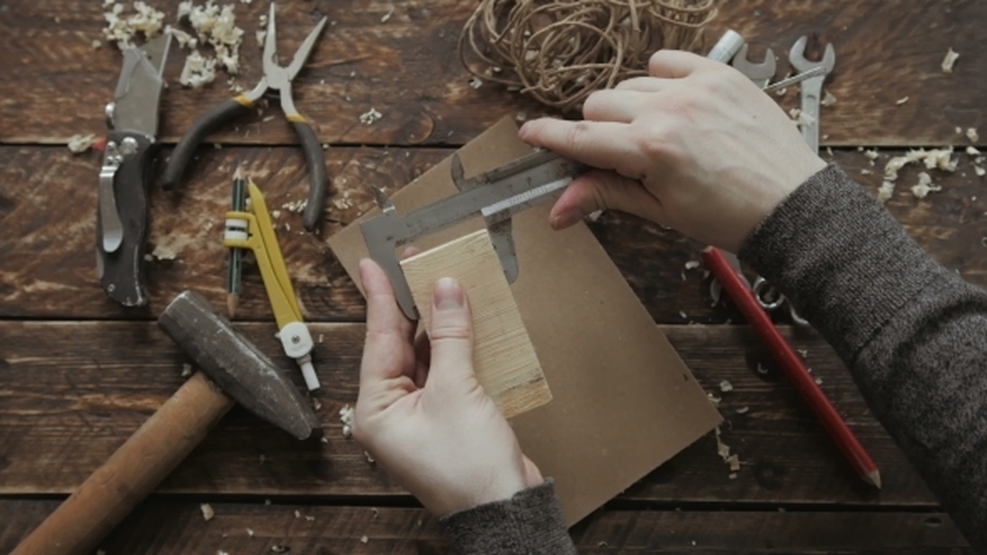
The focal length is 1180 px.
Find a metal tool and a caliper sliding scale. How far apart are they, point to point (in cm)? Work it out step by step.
Metal tool: at (129, 174), depth ~ 71.0 cm
Caliper sliding scale: at (465, 206), depth ~ 62.3 cm
Offset in the image plane ~ 20.6 cm
Depth offset = 71.0 - 62.3 = 8.7 cm
Total distance = sqrt(offset in the image plane**2 + depth offset**2) = sqrt(20.6**2 + 8.7**2) = 22.4 cm
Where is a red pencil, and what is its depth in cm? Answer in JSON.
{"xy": [792, 366], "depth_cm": 69.2}
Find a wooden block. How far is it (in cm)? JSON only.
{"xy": [489, 320], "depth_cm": 61.2}
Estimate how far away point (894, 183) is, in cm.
71.8
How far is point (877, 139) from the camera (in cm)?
72.3
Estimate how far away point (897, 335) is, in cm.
58.9
